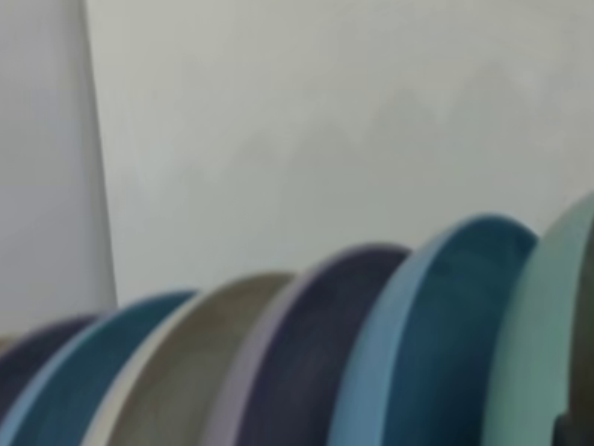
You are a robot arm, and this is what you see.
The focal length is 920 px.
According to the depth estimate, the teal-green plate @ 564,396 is 169 millimeters from the camera.
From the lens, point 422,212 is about 391 millimeters away.
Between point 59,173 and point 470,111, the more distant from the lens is point 59,173.
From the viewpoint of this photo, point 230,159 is 441 millimeters away.
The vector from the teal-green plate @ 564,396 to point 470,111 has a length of 231 millimeters.
